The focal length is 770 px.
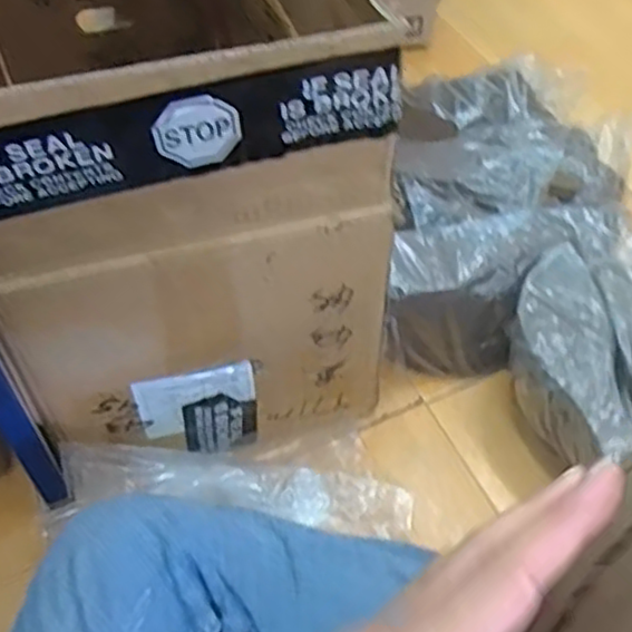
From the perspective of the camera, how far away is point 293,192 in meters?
0.527

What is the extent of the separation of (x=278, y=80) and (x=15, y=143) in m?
0.160

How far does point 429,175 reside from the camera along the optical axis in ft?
2.883

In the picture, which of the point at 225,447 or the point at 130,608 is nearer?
the point at 130,608

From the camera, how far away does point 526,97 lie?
1.021m

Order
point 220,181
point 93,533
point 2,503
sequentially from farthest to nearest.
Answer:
point 2,503
point 93,533
point 220,181

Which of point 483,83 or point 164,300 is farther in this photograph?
point 483,83

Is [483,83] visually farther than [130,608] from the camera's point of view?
Yes

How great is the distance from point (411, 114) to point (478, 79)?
127mm

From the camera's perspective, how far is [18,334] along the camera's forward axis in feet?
1.853

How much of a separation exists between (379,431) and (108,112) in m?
0.490

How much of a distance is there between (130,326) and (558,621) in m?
0.409

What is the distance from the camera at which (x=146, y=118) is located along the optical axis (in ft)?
1.454

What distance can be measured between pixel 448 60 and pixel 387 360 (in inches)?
26.11

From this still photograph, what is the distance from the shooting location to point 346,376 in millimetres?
737

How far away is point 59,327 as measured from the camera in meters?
0.568

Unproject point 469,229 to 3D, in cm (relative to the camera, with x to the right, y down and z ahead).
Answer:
(15.6, -9.0, 79.2)

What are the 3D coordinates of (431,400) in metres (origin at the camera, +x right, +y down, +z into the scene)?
(0.122, 0.089, 0.837)

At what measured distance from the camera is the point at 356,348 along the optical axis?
2.307 ft

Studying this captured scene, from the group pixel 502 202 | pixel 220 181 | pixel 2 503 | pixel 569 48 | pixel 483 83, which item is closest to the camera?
pixel 220 181

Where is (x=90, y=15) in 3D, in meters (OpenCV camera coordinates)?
(-0.311, -0.416, 1.013)

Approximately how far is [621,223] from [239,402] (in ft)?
1.534

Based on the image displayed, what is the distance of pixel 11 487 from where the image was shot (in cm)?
76.5
